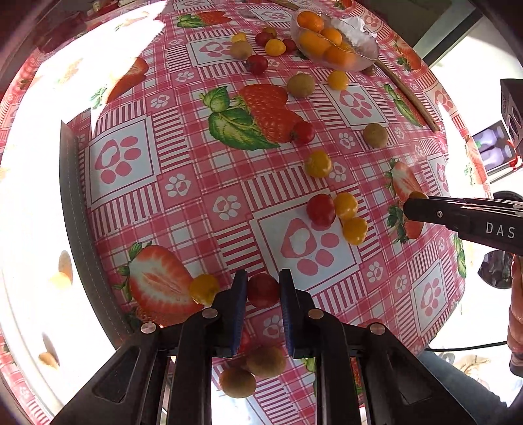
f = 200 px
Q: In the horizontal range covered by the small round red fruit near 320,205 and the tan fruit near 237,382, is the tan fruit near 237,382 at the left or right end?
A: Left.
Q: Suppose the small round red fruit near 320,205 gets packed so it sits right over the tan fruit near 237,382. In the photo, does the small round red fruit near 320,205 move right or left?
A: Left.
